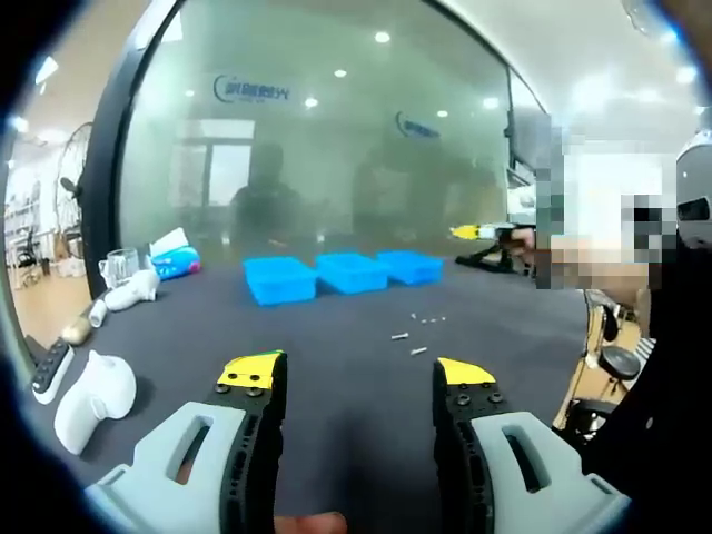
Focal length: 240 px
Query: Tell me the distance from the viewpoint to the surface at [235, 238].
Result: 60.0 centimetres
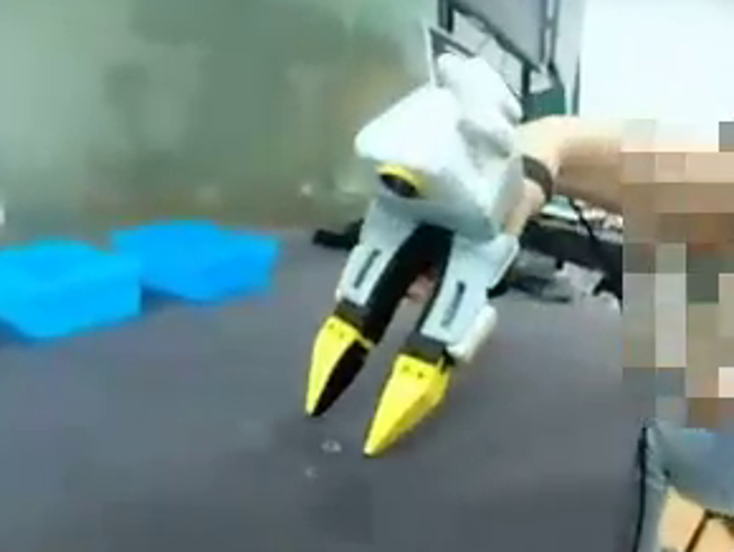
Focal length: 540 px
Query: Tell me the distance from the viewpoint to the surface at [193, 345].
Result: 40.9 centimetres
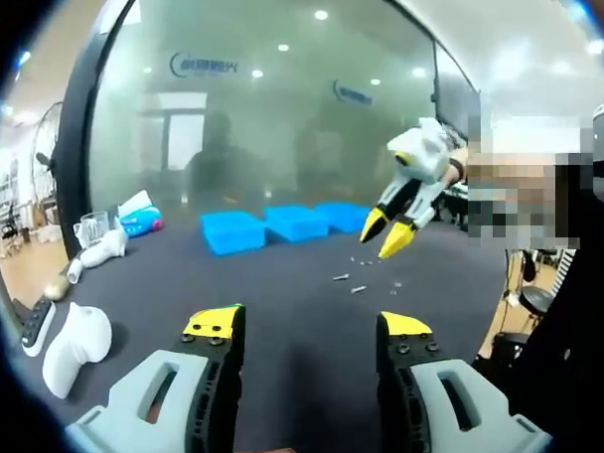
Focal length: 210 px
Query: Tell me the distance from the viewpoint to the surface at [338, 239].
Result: 50.5 centimetres
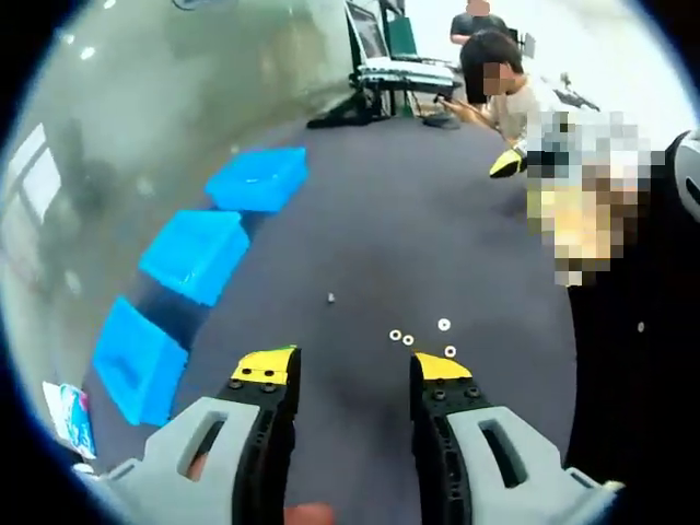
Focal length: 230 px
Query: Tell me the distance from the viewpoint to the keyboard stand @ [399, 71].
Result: 48.0 centimetres
